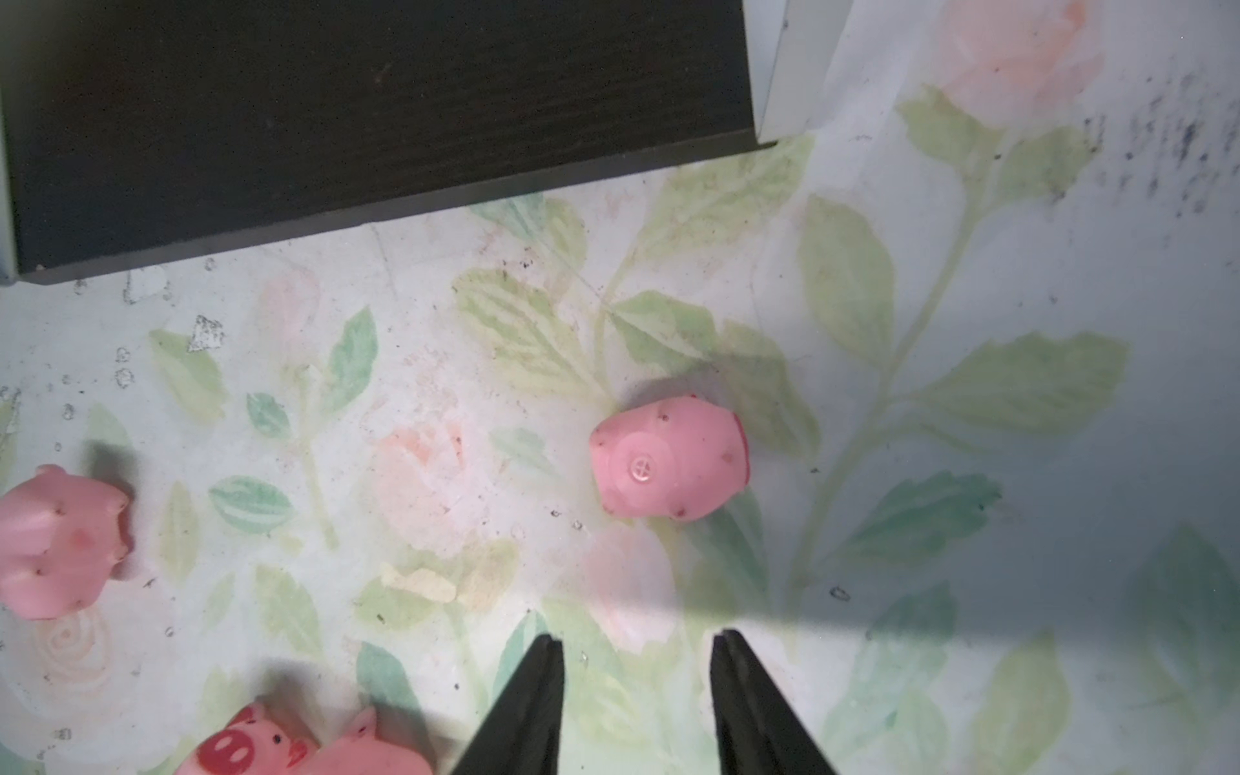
Q: What width must the gripper clear to close on the pink pig (m)? Round it. Tell me briefly.
A: About 0.04 meters, judging by the image.
Q: Range to the pink pig (m)? Round it. Tell me briefly.
A: Estimated at 0.11 meters.
